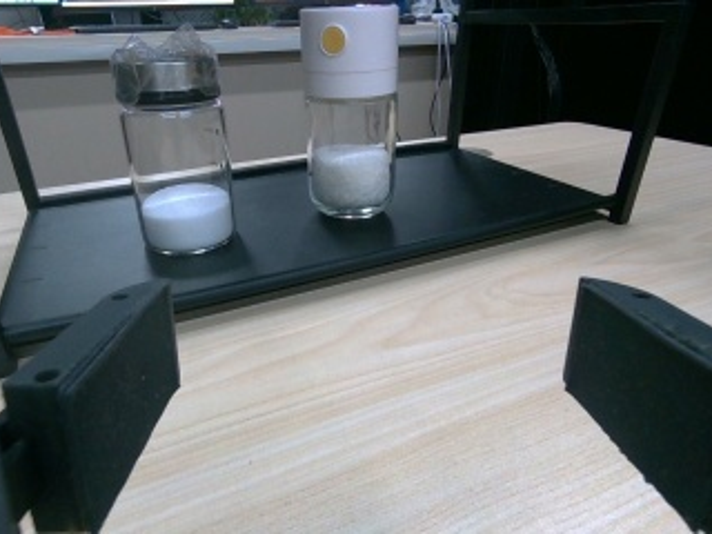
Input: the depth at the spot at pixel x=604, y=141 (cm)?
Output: 59.8
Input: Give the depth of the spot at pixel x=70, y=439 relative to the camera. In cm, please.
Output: 6.0
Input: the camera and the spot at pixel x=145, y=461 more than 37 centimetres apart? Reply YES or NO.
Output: NO.
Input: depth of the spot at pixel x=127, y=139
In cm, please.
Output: 25.5
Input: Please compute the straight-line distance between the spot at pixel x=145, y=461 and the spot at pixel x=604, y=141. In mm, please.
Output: 614
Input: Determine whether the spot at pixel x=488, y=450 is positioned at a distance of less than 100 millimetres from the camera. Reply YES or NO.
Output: NO.
